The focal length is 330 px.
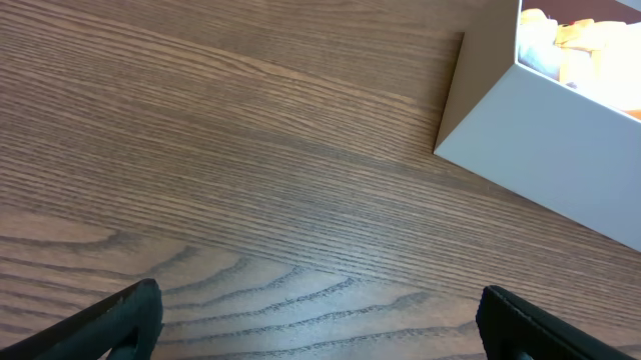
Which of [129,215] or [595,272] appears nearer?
[129,215]

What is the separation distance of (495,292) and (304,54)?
0.808 ft

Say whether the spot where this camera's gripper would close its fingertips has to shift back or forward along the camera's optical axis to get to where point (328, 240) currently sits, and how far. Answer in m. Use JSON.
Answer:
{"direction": "forward", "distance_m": 0.106}

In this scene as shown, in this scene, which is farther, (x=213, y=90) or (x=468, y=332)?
(x=213, y=90)

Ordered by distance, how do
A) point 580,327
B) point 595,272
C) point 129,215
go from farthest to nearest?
point 595,272
point 580,327
point 129,215

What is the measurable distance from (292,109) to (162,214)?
0.12 m

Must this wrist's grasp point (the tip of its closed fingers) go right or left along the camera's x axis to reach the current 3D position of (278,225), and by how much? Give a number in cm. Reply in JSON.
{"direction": "left", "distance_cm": 2.5}

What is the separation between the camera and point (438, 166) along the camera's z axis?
0.825 ft

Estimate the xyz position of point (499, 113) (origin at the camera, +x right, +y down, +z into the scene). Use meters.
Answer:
(0.112, -0.043, 0.205)

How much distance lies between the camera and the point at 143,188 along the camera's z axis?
19.1cm

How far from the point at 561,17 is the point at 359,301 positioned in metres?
0.34

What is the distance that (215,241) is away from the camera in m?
0.18

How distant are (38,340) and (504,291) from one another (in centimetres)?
10.5

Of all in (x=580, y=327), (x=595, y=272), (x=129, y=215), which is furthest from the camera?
(x=595, y=272)

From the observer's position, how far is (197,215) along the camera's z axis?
0.625 ft

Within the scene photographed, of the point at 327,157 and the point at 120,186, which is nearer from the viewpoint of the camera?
the point at 120,186

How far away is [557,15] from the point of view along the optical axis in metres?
0.31

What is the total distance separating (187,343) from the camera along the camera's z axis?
0.519 feet

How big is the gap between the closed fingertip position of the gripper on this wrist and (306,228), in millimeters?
107

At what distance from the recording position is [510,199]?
252 mm

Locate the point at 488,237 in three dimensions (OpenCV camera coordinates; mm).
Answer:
(118, 40, 230)

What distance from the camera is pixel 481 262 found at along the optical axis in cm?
21.8

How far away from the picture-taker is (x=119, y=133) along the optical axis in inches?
8.08

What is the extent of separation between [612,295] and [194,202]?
29.3cm

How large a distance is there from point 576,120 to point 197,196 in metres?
0.23

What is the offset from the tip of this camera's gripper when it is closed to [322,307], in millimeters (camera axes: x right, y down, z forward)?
(1, 37, 85)

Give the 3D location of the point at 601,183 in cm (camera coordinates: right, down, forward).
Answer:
(19.1, 0.2, 22.0)
